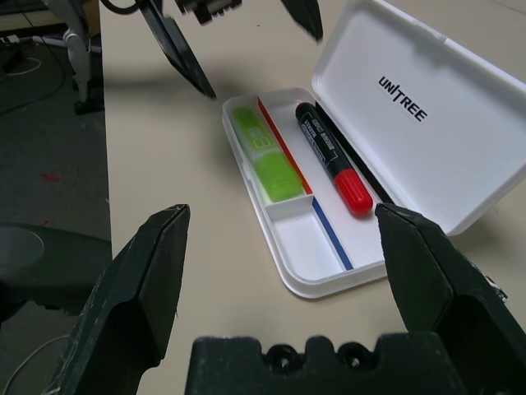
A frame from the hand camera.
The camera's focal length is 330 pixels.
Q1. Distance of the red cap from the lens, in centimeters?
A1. about 22.1 cm

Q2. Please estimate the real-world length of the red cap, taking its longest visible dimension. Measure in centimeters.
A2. about 3.4 cm

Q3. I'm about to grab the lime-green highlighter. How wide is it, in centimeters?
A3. about 2.5 cm

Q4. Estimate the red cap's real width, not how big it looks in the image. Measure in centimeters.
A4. about 1.7 cm

